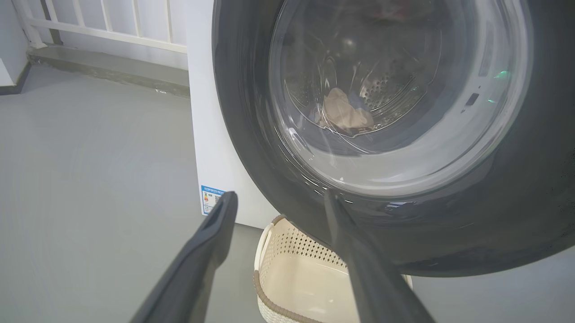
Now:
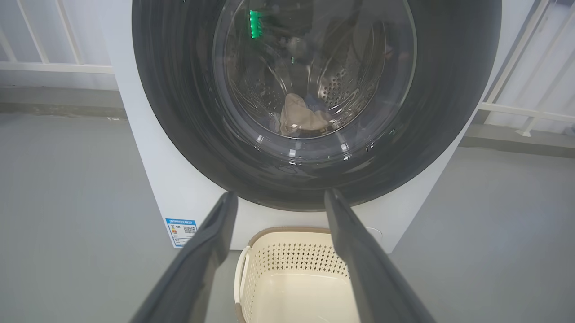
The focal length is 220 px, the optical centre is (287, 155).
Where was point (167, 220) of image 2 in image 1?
[202, 187]
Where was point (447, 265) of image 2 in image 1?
[460, 284]
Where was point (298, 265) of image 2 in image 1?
[312, 254]
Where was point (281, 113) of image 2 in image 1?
[322, 105]
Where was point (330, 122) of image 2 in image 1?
[369, 122]
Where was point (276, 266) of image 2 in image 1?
[291, 250]
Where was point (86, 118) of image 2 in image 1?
[136, 87]
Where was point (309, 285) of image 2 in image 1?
[320, 273]
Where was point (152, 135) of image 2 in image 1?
[207, 107]
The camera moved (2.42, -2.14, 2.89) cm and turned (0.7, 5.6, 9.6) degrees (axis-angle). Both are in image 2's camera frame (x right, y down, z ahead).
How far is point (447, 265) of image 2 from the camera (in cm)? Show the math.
Match in image 1: (460, 284)
Lens distortion: too large to triangulate
Depth ≈ 57.3 cm
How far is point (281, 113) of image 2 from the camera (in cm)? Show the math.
Match in image 1: (322, 105)
Lens distortion: small
With the camera's turn undone = (322, 105) rotated by (-0.7, -5.6, -9.6) degrees = (292, 105)
Shift in x = 292 - 281 = 11 px
Pixels from centre = 292 - 287 = 5 px
Depth = (focal length * move right - pixels from centre * move ahead) / shift = (220 * 2.42 - 5 * 2.89) / 11 = (532.4 - 14.45) / 11 = 517.95 / 11 = 47.1 cm
